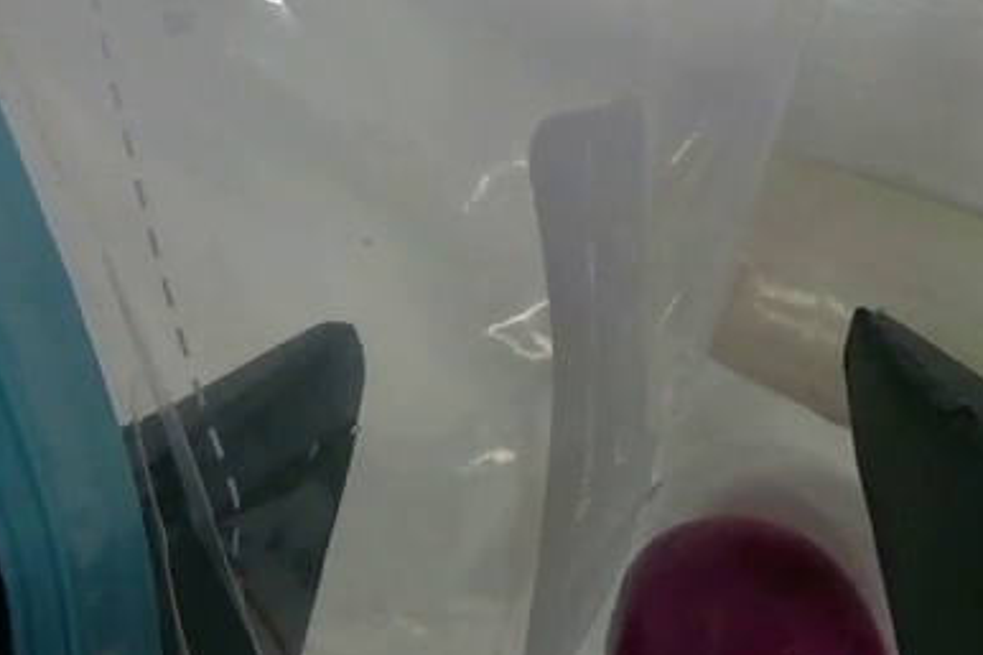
How far should the hand move laterally to line up with the purple onion at (747, 653)? Answer in a sentence.

The off-center distance of the purple onion at (747, 653) from the gripper centerline is 1.3 inches to the right.

Estimate depth: the purple onion at (747, 653). Answer in a sentence.

Relative to the camera, the purple onion at (747, 653) sits at a depth of 9.6 inches.

